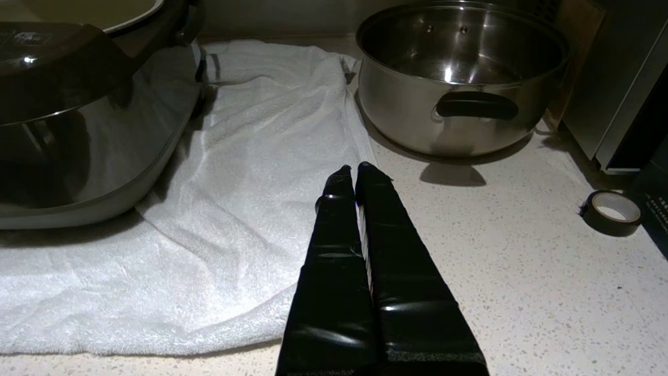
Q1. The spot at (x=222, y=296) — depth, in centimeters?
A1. about 34.8 centimeters

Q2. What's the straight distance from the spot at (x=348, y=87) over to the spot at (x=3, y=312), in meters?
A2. about 0.500 meters

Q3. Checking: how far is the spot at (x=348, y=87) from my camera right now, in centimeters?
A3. about 61.0 centimeters

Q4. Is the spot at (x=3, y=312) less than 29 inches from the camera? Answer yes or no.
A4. yes

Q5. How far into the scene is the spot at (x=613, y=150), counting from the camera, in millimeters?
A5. about 431 millimeters

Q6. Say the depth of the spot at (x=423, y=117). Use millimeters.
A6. about 448 millimeters

